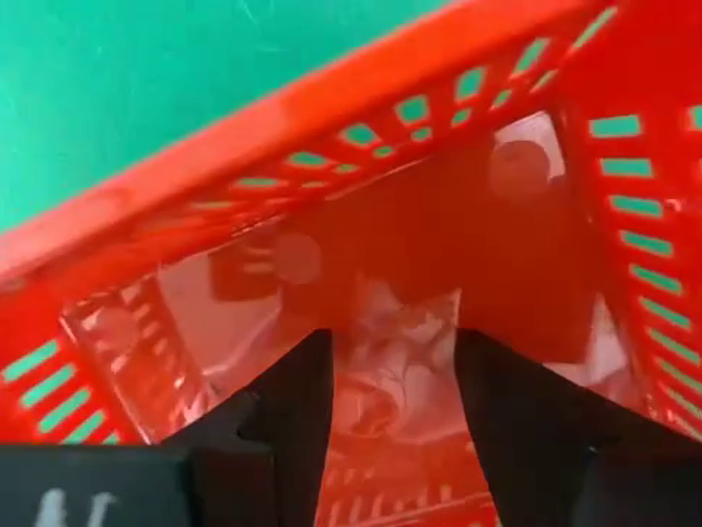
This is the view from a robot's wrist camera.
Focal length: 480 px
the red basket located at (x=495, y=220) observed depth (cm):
10.6
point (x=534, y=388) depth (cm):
7.3
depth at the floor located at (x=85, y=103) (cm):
11.9
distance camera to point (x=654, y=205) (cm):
8.9
